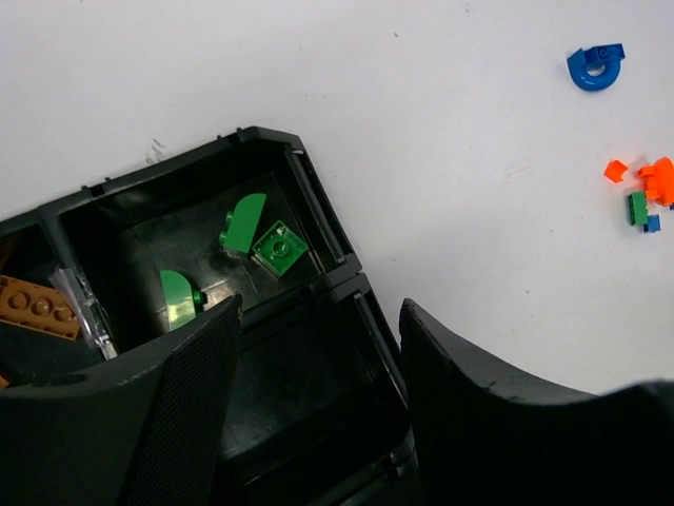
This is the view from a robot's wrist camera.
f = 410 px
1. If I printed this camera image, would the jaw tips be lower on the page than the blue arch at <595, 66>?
yes
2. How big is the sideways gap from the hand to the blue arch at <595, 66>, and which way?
right by 0.262 meters
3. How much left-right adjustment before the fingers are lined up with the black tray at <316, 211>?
left by 0.010 meters
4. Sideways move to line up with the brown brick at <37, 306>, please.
left by 0.215 meters
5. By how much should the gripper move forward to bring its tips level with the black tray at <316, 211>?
roughly 0.143 meters
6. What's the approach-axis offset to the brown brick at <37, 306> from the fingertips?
roughly 0.078 meters
